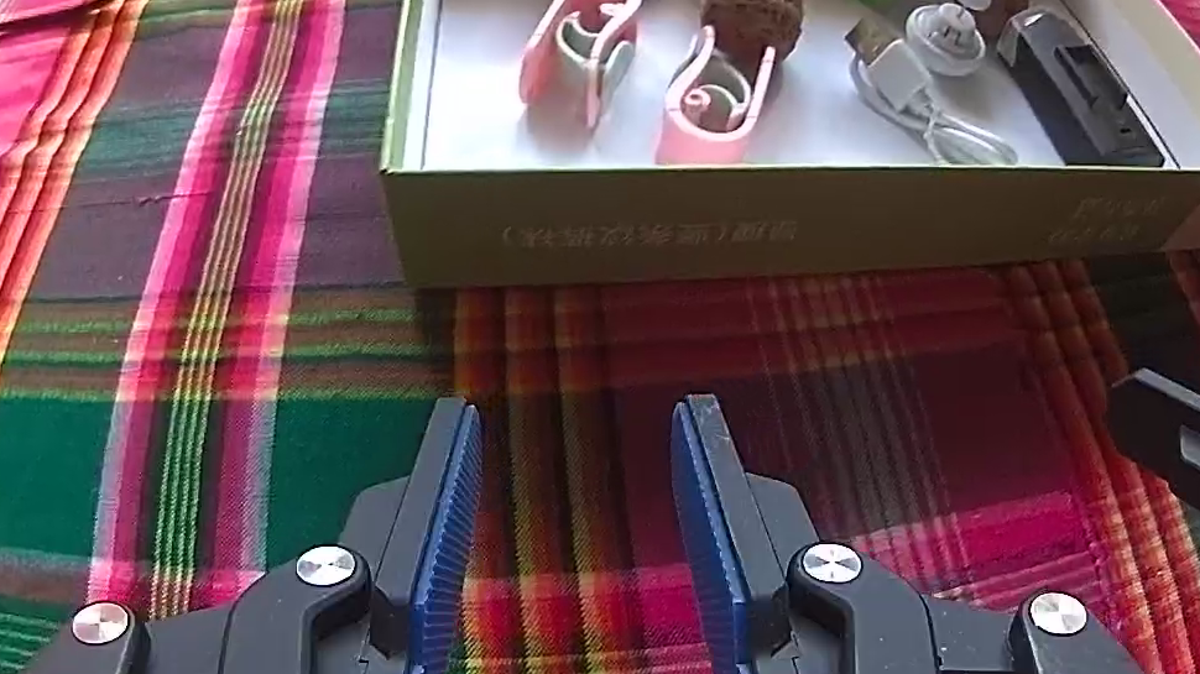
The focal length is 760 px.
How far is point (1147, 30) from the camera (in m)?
0.201
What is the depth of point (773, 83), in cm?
20.3
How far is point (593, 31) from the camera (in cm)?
20.1
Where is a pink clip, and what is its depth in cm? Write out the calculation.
Position in the image: (583, 40)
Edge pixels: (538, 22), (628, 67)
Size in the image = √((628 - 538)² + (67 - 22)²) = 101 px
Physical size ≈ 2.6 cm
Distance = focal length × physical size / size in the image = 760 × 2.6 / 101 = 19.6 cm
